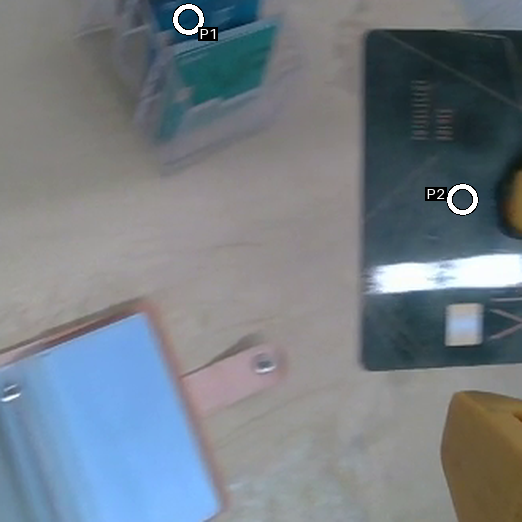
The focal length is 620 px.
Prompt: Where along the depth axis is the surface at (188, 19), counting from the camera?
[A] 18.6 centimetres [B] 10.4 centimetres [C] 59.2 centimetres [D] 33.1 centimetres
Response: [D]

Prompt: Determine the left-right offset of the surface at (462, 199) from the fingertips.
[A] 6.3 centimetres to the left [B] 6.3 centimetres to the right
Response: [B]

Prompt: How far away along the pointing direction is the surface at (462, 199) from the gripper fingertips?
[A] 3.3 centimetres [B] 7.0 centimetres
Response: [B]

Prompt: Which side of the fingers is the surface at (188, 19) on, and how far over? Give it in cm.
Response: 1.2 centimetres to the left

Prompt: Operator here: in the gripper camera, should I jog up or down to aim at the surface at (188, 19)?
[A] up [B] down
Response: [A]

